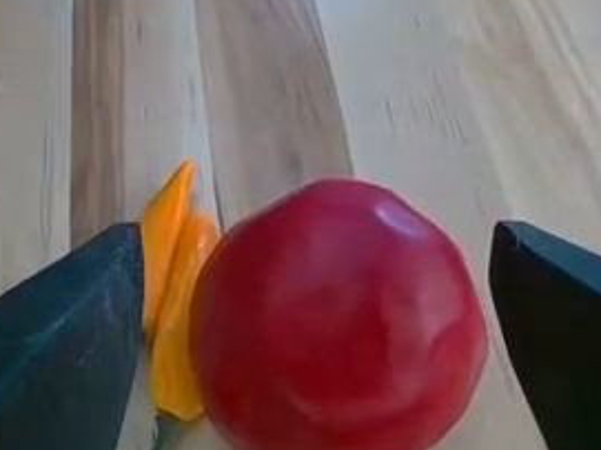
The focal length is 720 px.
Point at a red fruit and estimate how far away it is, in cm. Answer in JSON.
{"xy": [333, 329], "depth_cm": 14.1}
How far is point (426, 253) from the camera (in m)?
0.151
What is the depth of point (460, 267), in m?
0.155
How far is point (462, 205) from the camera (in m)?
0.218
